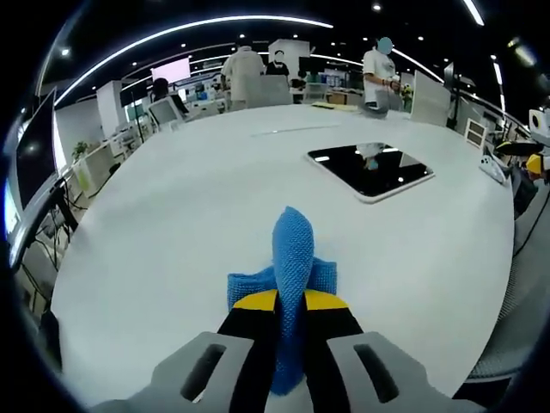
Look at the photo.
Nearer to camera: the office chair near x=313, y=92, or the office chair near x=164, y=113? The office chair near x=164, y=113.
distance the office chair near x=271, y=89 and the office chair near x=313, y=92 61.4 inches.
